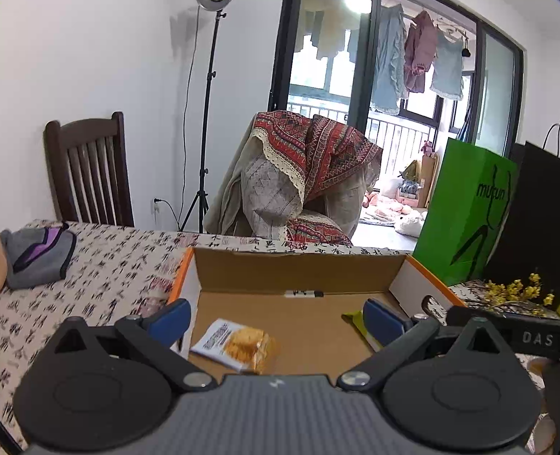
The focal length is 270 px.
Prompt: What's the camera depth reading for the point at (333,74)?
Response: approx. 247 cm

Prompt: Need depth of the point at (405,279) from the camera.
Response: approx. 38 cm

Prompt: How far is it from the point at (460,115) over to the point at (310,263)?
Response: approx. 373 cm

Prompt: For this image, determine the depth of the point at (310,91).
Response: approx. 269 cm

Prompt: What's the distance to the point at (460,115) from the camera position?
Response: approx. 279 cm

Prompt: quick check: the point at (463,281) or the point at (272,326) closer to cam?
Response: the point at (272,326)

